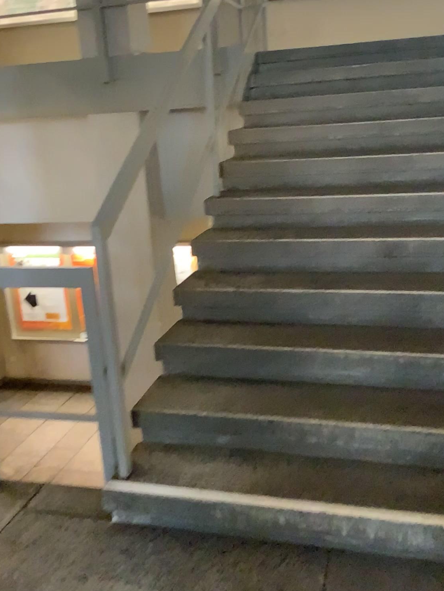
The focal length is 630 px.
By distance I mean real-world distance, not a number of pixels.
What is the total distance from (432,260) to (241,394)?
1065mm

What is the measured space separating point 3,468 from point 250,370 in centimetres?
110

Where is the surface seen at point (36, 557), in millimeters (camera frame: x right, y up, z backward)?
(-632, -891, -2210)

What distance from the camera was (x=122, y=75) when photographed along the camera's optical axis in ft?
14.1

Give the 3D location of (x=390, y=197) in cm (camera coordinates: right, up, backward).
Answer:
(87, 51, -324)

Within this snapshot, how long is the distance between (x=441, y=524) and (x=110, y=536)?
1122mm

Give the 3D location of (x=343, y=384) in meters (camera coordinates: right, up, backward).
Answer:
(0.48, -0.35, -2.51)

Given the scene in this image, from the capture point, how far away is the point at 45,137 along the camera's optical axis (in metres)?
4.85

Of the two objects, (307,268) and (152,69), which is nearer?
(307,268)

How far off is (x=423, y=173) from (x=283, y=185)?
75cm

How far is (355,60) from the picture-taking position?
13.4ft

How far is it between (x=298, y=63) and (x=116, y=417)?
112 inches

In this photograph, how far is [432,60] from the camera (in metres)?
3.87

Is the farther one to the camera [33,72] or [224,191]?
[33,72]

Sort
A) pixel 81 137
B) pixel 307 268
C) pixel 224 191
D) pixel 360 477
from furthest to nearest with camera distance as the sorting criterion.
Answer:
1. pixel 81 137
2. pixel 224 191
3. pixel 307 268
4. pixel 360 477

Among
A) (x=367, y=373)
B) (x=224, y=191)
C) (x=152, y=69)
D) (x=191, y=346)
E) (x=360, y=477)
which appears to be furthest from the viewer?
(x=152, y=69)

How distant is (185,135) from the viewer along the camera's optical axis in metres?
4.34

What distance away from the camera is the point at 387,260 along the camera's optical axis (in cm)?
288

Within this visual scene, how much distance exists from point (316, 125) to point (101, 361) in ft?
6.90

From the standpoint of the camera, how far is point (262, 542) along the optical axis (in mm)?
2206

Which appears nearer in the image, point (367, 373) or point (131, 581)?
point (131, 581)

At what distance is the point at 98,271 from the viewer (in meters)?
2.20

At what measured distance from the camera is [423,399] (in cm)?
237
